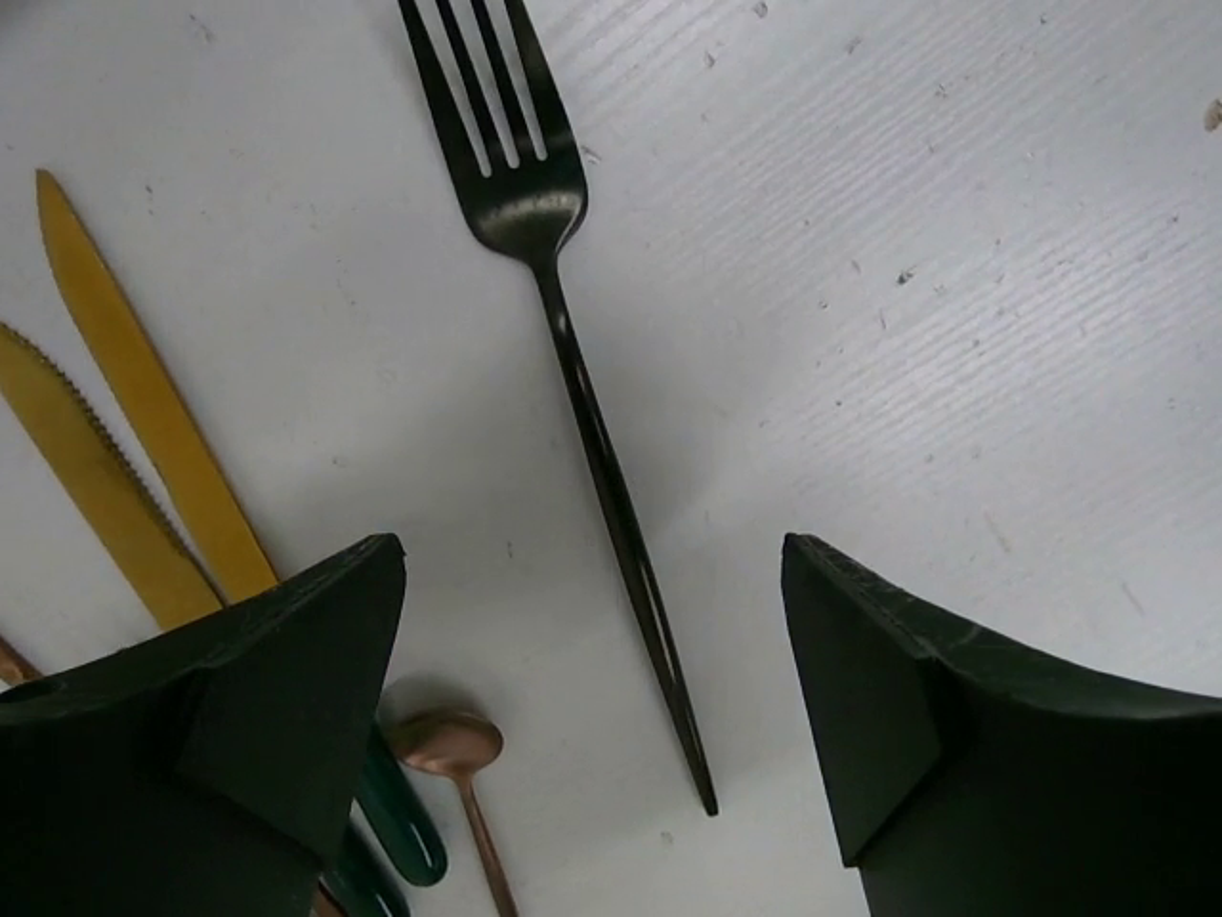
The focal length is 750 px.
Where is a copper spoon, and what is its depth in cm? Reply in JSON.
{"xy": [443, 744], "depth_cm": 19.3}
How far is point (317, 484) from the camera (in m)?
0.177
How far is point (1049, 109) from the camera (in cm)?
15.3
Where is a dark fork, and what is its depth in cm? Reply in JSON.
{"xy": [524, 209], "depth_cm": 15.5}
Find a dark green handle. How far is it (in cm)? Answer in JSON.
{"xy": [388, 801], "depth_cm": 19.7}
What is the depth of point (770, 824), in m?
0.213
